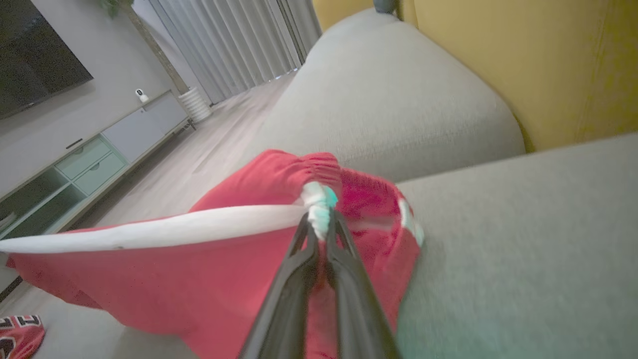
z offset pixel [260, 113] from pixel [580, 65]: 2.0 m.
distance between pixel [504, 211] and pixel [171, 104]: 3.2 m.
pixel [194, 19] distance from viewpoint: 3.1 m.
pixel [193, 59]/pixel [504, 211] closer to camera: Pixel [504, 211].
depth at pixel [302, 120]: 0.5 m.
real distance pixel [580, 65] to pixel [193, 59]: 4.2 m.
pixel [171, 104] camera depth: 2.7 m.
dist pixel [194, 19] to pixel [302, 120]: 3.7 m.
